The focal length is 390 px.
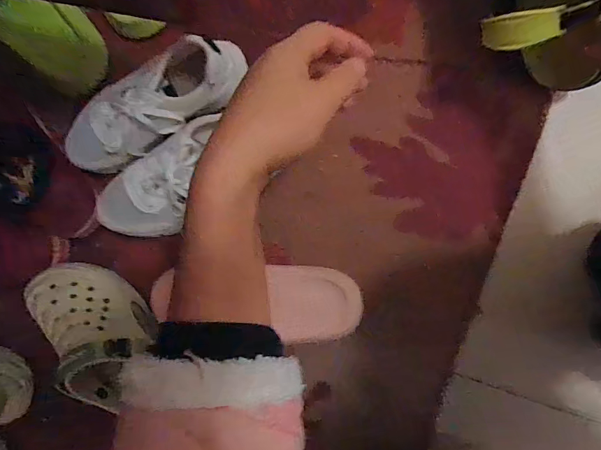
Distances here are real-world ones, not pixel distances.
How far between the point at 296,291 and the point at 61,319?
287 millimetres

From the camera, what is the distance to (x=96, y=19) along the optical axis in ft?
1.68

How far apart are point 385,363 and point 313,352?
92 mm

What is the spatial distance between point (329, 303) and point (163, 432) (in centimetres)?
31.5

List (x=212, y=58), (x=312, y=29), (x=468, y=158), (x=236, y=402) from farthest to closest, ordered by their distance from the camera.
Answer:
1. (x=468, y=158)
2. (x=212, y=58)
3. (x=312, y=29)
4. (x=236, y=402)

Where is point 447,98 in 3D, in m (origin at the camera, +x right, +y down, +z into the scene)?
(0.178, -0.152, 0.473)

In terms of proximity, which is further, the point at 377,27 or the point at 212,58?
the point at 377,27

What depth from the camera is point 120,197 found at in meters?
0.46

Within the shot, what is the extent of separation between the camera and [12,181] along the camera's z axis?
503 millimetres

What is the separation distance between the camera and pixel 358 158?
48.8cm

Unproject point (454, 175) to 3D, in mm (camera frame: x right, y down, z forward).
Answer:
(188, -61, 476)

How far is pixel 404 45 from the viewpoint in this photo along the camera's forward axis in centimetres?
47.8

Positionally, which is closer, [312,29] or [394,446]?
[312,29]

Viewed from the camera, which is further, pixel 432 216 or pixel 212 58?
pixel 432 216

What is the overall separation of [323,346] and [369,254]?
12.6cm

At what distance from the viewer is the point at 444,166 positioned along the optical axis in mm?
478

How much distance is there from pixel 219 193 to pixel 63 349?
397 mm

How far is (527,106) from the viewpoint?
453mm

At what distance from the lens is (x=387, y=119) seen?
18.91 inches

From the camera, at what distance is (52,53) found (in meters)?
0.49

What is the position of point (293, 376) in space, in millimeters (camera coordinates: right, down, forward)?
(-4, 80, 208)

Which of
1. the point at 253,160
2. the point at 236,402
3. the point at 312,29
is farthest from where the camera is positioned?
the point at 312,29

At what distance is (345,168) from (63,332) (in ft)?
1.29
